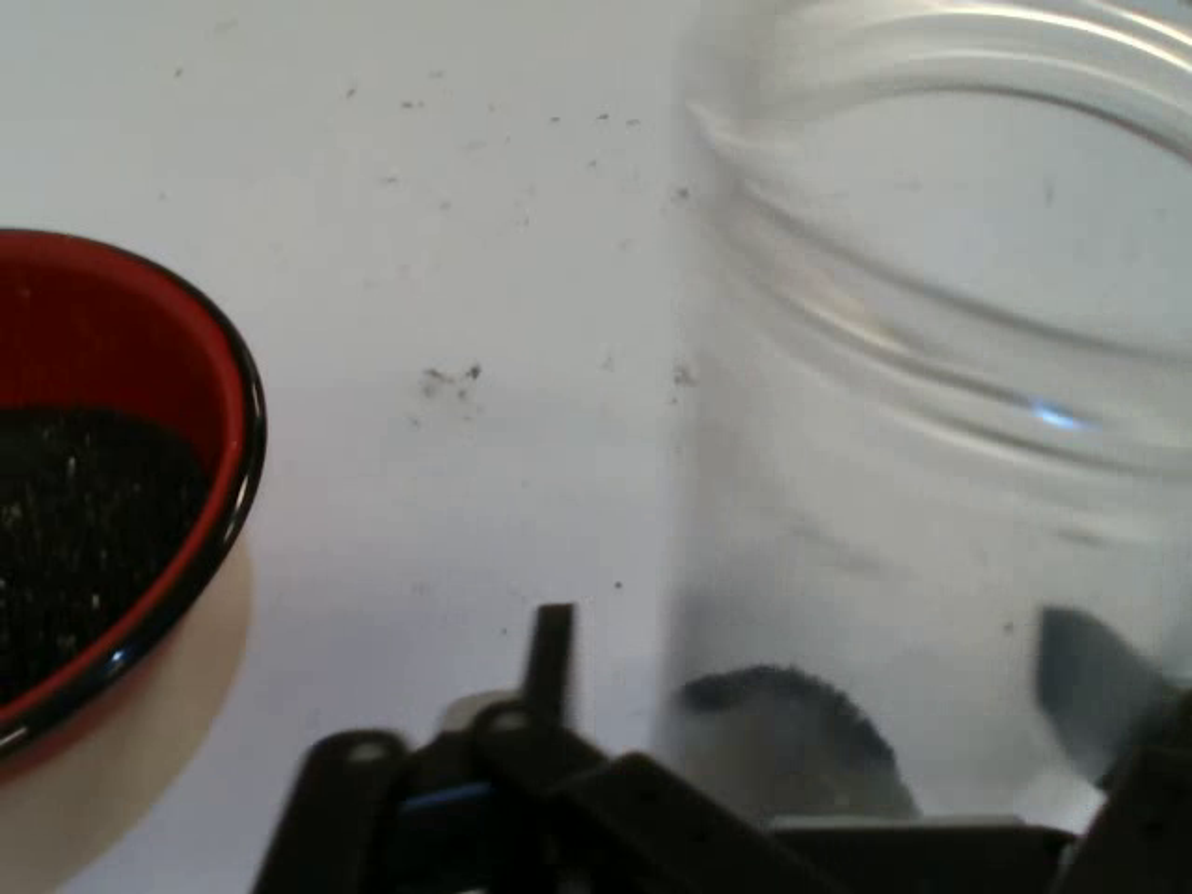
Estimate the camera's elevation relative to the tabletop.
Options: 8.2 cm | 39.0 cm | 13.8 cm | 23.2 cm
23.2 cm
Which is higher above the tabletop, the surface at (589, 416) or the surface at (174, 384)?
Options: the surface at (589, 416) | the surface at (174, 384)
the surface at (174, 384)
